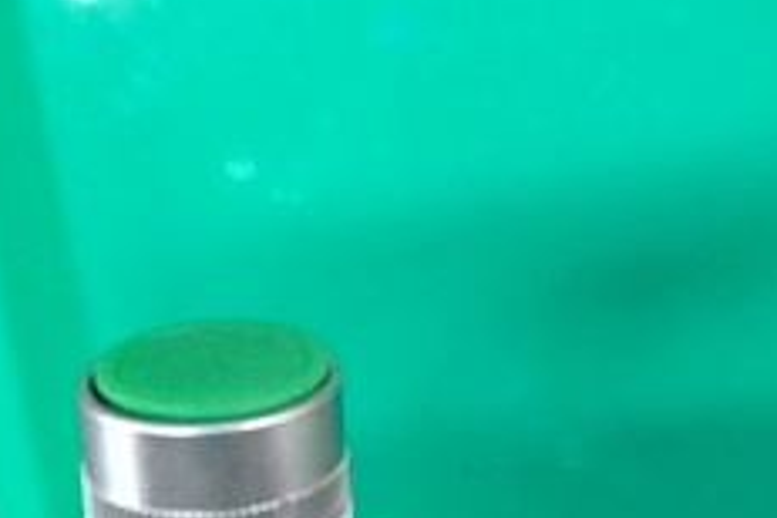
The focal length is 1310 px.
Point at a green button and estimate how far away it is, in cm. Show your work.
Pixel: (203, 368)
Edge pixels: (95, 373), (331, 373)
Size in the image = 331 - 95 = 236 px
Real size ≈ 2.4 cm
Depth = focal length * real size / size in the image = 1310 * 2.4 / 236 = 13.3 cm
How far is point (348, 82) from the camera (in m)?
0.295
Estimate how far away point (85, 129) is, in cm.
30.0
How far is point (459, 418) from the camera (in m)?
0.307
